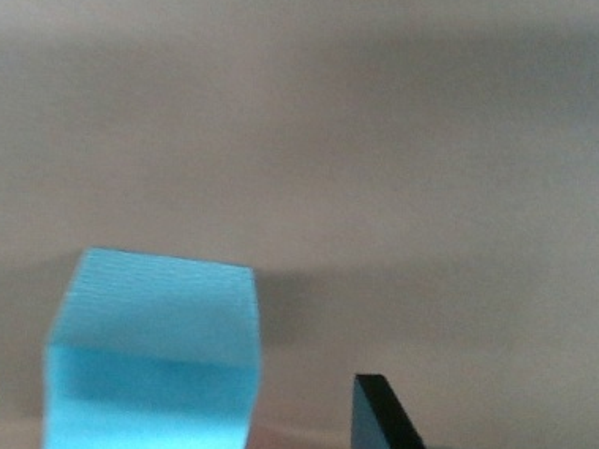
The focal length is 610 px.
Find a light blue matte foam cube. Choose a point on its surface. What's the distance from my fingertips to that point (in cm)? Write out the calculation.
Where the fingertips would meet: at (173, 404), depth ≈ 16.4 cm
Light blue matte foam cube: at (152, 351), depth ≈ 16.4 cm
Ahead = object depth - fingertip depth = 16.4 - 16.4 = 0.0 cm
Right of the fingertips ≈ -0.6 cm
Down from the fingertips ≈ -1.4 cm
Total distance = √(ahead² + right² + down²) = √(0.0² + (-0.6)² + (-1.4)²) = 1.5 cm
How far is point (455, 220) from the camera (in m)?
0.211
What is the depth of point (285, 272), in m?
0.219
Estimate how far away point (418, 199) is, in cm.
20.8
